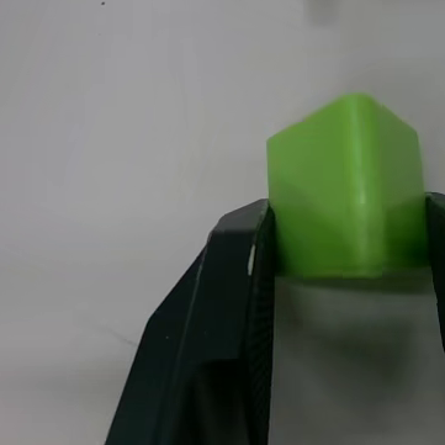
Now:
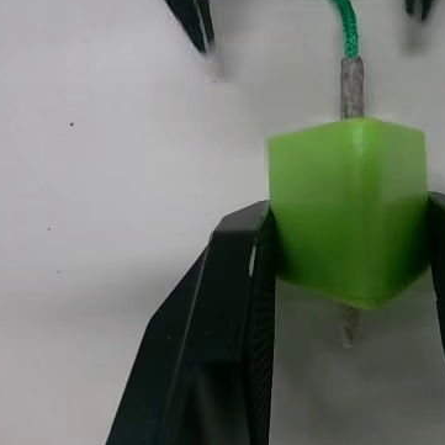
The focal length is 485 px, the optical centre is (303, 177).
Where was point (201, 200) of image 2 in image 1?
[196, 81]
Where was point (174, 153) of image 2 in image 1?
[178, 40]
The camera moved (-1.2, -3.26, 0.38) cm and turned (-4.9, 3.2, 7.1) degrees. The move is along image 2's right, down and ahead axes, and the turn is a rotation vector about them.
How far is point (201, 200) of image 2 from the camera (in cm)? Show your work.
Same point in image 1: (196, 81)
Lens distortion: small
Without the rotation = (196, 81) rotated by (4.9, -3.2, -7.1) degrees = (151, 52)
Parallax in y = 52 - 200 = -148 px
Pixels from centre = 52 - 177 = -125 px
Depth = (focal length · move down - pixels from centre · move ahead) / parallax = (485 · (-3.26) - (-125) · 0.38) / (-148) = (-1581.1 - (-47.5)) / (-148) = -1533.6 / (-148) = 10.4 cm
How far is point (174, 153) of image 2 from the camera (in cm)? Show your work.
Same point in image 1: (178, 40)
Lens distortion: small
Without the rotation = (178, 40) rotated by (4.9, -3.2, -7.1) degrees = (125, 10)
Parallax in y = 10 - 153 = -143 px
Pixels from centre = 10 - 177 = -167 px
Depth = (focal length · move down - pixels from centre · move ahead) / parallax = (485 · (-3.26) - (-167) · 0.38) / (-143) = (-1581.1 - (-63.46)) / (-143) = -1517.64 / (-143) = 10.6 cm
